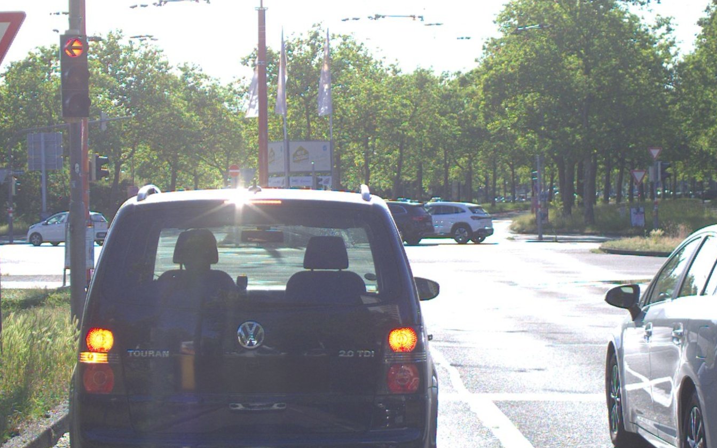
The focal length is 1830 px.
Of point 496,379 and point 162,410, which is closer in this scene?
point 162,410

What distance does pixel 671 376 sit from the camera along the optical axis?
10.1 m

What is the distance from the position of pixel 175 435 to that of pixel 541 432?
519cm

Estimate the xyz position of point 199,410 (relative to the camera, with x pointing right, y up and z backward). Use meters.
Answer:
(-0.70, -0.81, -8.00)

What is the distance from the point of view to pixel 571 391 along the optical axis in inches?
616

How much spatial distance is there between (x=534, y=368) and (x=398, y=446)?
10.4m

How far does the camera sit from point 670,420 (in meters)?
10.3

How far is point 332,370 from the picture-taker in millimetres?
8061

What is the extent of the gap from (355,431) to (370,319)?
0.50 m

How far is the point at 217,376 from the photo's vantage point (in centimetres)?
799

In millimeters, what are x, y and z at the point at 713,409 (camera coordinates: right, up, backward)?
(1701, -886, -8815)

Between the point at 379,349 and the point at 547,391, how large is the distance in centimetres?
780

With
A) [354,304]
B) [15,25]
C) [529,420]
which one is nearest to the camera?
[354,304]

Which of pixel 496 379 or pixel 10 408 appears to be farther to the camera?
pixel 496 379

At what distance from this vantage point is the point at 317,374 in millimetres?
8080

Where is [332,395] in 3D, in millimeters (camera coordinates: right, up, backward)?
(-112, -747, -8019)

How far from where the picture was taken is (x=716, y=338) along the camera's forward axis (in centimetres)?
899

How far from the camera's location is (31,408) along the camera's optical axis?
12.1 m

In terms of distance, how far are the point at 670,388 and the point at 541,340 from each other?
12.1 m

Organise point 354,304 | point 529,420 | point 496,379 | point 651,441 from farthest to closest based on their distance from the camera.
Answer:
point 496,379 → point 529,420 → point 651,441 → point 354,304

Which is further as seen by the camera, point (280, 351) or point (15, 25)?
point (15, 25)

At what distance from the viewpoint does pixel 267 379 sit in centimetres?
804

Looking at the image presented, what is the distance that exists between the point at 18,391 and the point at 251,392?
5.42 metres
